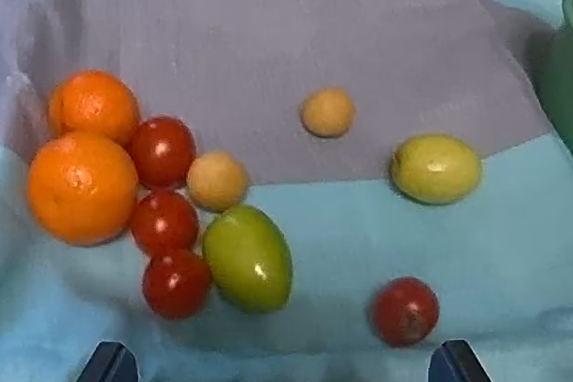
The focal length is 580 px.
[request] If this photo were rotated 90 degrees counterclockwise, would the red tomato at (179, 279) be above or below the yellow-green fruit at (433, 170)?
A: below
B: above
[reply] A
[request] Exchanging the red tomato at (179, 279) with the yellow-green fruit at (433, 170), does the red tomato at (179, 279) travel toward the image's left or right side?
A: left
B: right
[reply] B
